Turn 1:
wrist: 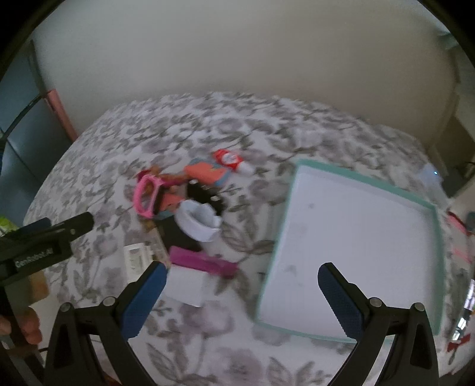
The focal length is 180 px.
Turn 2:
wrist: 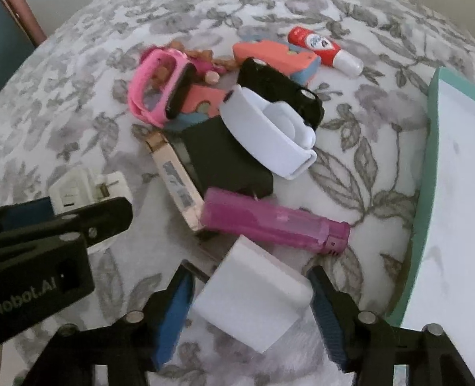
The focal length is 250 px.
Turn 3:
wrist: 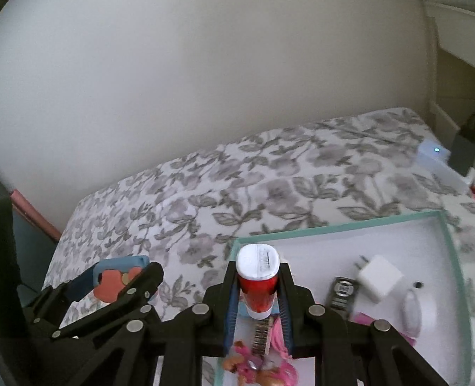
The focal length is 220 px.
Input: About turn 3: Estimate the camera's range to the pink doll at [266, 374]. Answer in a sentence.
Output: From the lens, the pink doll at [266, 374] is about 15.7 centimeters away.
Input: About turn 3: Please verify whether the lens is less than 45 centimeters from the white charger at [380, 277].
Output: Yes.
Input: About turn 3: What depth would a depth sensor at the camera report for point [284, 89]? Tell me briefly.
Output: The depth of point [284, 89] is 45.3 centimeters.
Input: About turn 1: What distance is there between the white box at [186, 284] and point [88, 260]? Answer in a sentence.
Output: In the real scene, the white box at [186, 284] and point [88, 260] are separated by 21.2 centimeters, point to point.
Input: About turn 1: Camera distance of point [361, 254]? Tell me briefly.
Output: Point [361, 254] has a depth from the camera of 20.3 centimeters.
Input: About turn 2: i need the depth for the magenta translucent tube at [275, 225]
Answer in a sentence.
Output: The distance from the camera to the magenta translucent tube at [275, 225] comes out to 12.0 centimeters.
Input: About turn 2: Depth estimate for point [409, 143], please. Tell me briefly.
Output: Point [409, 143] sits 15.0 centimeters from the camera.
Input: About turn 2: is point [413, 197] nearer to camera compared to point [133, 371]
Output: No.
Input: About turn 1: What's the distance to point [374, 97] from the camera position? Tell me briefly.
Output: The camera is separated from point [374, 97] by 34.9 centimeters.
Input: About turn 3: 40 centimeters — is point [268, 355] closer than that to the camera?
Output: Yes.
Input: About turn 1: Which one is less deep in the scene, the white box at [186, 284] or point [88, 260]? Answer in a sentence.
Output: Between point [88, 260] and the white box at [186, 284], the nearer to the camera turns out to be the white box at [186, 284].
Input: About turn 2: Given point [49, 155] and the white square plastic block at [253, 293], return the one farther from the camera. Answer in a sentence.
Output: As for point [49, 155] and the white square plastic block at [253, 293], the farther away is point [49, 155].
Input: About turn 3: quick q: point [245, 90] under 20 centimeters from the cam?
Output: No.
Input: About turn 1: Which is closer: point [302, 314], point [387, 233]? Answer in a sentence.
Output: Comparing point [302, 314] with point [387, 233], the nearer to the camera is point [302, 314].
